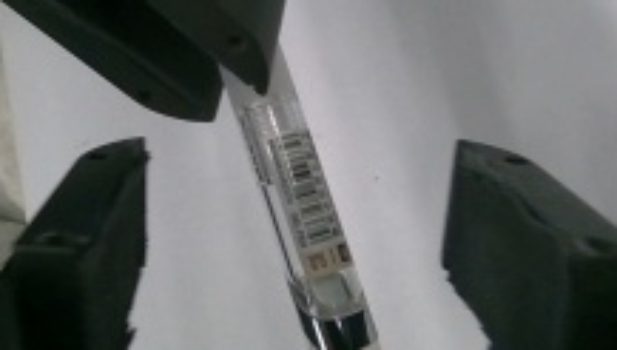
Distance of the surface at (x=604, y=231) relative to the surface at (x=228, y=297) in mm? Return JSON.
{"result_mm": 143}
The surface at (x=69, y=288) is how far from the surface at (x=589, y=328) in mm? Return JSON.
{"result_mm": 57}
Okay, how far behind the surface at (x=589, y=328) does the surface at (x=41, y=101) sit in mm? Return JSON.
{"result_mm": 155}
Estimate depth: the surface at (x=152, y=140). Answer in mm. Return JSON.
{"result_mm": 211}
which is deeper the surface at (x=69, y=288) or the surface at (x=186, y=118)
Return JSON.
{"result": "surface at (x=186, y=118)"}
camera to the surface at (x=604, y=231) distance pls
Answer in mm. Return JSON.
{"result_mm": 72}
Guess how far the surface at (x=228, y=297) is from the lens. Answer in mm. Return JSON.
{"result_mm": 199}
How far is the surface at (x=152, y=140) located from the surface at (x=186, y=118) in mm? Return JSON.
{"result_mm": 111}
